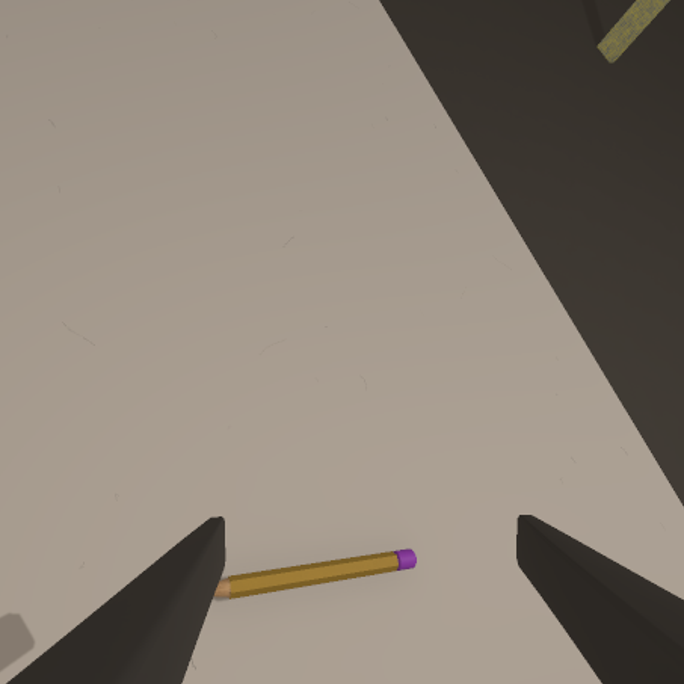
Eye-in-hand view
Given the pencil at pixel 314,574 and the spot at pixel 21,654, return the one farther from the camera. The pencil at pixel 314,574
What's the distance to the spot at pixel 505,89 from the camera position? 2.04 m
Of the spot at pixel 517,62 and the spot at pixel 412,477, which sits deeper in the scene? The spot at pixel 517,62
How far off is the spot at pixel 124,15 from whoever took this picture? 0.31 m
